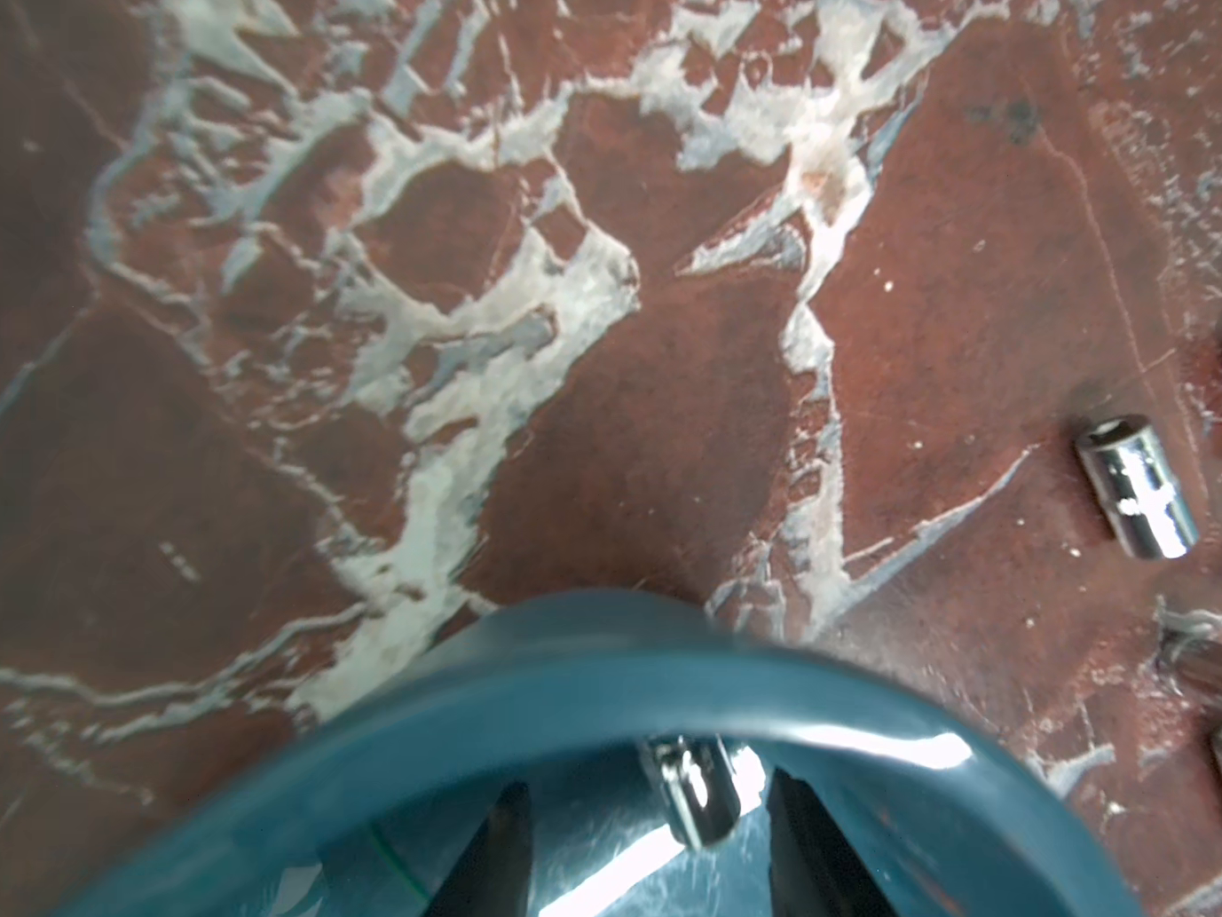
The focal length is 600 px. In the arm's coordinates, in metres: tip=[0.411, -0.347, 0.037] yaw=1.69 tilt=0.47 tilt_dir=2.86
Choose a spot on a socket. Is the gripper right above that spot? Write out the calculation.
Socket: pixel (693, 792)
Spot straight below the gripper: (649, 788)
Error right in the picture ~ 0.006 m
Error up in the picture ~ 0.000 m
Picture right, in the arm's axes = (cos(yaw), sin(yaw)) = (cos(1.69), sin(1.69)) = (-0.119, 0.993)
Picture up, in the arm's axes = (-sin(yaw), cos(yaw)) = (-0.993, -0.119)
Move = error right * picture right + error up * picture up = 0.006 * (-0.119, 0.993) + 0.000 * (-0.993, -0.119) = (-0.001, 0.006) m
New position = tip + move = (0.411, -0.347) + (-0.001, 0.006) = (0.410, -0.341) m
Length of the move = sqrt((-0.001)**2 + 0.006**2) = 0.006 m
Lined up (within 0.02 m)? 0.006 < 0.02, so yes
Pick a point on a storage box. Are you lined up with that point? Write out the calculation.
Storage box: pixel (588, 675)
Spot straight below the gripper: (649, 788)
Error right in the picture ~ -0.015 m
Error up in the picture ~ 0.039 m
Picture right, in the arm's axes = (cos(yaw), sin(yaw)) = (cos(1.69), sin(1.69)) = (-0.119, 0.993)
Picture up, in the arm's axes = (-sin(yaw), cos(yaw)) = (-0.993, -0.119)
Move = error right * picture right + error up * picture up = -0.015 * (-0.119, 0.993) + 0.039 * (-0.993, -0.119) = (-0.037, -0.020) m
New position = tip + move = (0.411, -0.347) + (-0.037, -0.020) = (0.374, -0.367) m
Length of the move = sqrt((-0.037)**2 + (-0.020)**2) = 0.042 m
Lined up (within 0.02 m)? 0.042 >= 0.02, so no
